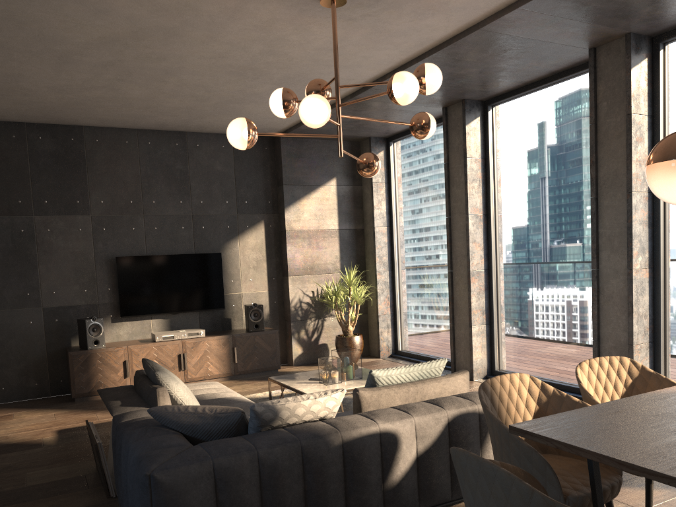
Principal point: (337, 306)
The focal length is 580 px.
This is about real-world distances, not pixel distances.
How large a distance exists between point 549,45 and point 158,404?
3996 mm

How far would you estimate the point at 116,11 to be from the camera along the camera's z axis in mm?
3755

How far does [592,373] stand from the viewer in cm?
292

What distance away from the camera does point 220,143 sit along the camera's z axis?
7391 millimetres

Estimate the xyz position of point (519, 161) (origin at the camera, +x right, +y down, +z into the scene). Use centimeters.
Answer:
(184, -148, 591)

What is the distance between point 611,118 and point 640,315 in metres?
1.59

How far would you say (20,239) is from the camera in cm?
641

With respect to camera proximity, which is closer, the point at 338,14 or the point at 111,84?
the point at 338,14

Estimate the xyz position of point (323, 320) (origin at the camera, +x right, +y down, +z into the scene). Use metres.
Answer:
(-0.19, 0.19, 7.98)

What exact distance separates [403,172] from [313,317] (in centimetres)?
227

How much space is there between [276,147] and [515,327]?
388cm

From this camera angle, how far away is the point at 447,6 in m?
3.94

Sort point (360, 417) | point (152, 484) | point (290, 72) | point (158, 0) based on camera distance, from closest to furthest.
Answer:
point (152, 484) < point (360, 417) < point (158, 0) < point (290, 72)

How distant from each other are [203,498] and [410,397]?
1303 millimetres

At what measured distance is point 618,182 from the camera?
466 cm

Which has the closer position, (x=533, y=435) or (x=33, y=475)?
(x=533, y=435)

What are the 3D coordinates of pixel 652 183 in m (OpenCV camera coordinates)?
(1.00, -0.39, 1.86)

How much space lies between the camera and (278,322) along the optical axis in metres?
7.88

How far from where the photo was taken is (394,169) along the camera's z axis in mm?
7897

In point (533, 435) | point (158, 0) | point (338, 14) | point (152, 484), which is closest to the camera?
point (533, 435)

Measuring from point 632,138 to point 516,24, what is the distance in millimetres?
1278

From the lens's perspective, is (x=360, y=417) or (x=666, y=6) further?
(x=666, y=6)

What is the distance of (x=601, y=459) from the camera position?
5.81ft
